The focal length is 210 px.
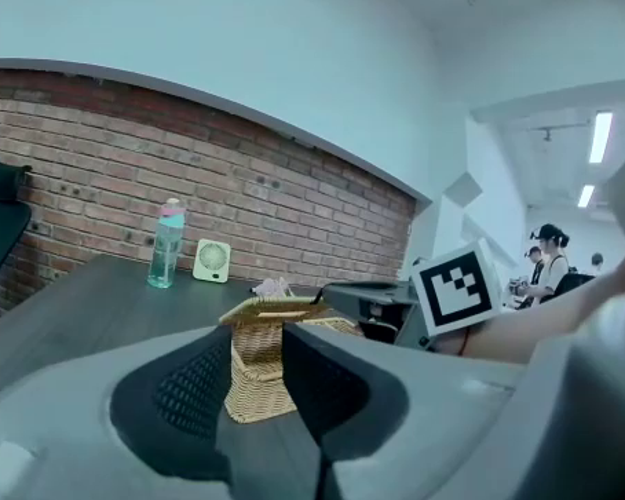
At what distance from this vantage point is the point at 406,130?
111.4cm

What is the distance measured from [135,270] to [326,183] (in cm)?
93.5

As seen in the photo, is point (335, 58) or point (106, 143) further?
point (335, 58)

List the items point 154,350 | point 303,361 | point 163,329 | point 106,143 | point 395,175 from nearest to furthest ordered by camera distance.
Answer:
1. point 154,350
2. point 303,361
3. point 163,329
4. point 106,143
5. point 395,175

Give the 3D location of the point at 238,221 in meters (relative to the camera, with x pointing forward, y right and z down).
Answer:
(0.835, -0.310, -0.121)

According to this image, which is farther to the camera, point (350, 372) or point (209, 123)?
point (209, 123)

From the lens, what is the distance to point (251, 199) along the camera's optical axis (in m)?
0.845

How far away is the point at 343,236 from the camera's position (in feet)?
3.807

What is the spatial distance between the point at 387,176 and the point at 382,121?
300mm

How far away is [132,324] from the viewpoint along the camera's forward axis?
1.046 feet

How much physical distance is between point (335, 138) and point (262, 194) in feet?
1.365

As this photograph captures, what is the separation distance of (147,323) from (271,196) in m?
0.702

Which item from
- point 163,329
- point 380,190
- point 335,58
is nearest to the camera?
point 163,329

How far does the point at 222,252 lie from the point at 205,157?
1.312 ft

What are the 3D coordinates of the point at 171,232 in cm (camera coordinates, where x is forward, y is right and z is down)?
(51.6, -40.9, -4.5)

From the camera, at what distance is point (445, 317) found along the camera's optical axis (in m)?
0.174

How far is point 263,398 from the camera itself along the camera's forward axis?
0.805 feet

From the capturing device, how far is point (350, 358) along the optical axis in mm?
81

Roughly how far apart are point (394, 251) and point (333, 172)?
716 mm

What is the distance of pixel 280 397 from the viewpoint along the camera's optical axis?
0.262 metres

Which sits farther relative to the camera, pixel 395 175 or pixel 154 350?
pixel 395 175

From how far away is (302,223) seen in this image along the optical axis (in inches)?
39.61

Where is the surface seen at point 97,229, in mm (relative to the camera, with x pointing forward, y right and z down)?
(525, -805, -54)
